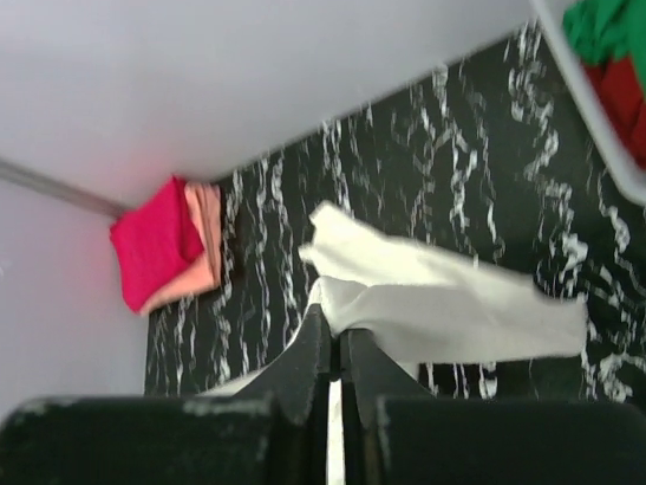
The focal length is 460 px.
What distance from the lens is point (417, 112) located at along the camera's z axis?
749 millimetres

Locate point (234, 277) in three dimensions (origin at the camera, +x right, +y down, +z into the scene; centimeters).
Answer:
(-16.9, 6.7, 89.4)

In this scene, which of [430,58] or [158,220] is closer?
[430,58]

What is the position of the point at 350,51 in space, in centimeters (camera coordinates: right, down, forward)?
(4.2, -28.9, 70.9)

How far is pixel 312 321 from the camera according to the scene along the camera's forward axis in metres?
0.13

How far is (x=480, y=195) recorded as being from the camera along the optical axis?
2.115 feet

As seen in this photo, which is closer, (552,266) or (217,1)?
(552,266)

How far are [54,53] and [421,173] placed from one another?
55.6 cm

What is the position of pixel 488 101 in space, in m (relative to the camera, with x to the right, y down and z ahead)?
(0.245, -0.209, 0.680)

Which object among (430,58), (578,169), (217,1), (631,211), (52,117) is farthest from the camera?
(52,117)

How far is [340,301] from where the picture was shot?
135 mm

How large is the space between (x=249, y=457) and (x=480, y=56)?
0.78 m

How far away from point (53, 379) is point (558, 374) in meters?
0.85

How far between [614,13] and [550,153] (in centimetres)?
16.9

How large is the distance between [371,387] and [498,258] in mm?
567

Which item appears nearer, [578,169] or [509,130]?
[578,169]

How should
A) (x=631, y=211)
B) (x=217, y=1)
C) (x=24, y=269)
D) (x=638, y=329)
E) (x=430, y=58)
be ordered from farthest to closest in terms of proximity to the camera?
(x=24, y=269) → (x=430, y=58) → (x=217, y=1) → (x=631, y=211) → (x=638, y=329)

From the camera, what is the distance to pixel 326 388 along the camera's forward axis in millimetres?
84

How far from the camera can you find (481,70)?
702 millimetres

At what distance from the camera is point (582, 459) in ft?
0.10

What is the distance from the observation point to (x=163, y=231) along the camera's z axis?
3.034ft

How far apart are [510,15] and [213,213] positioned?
63.4cm

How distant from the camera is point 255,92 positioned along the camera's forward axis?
77.6cm
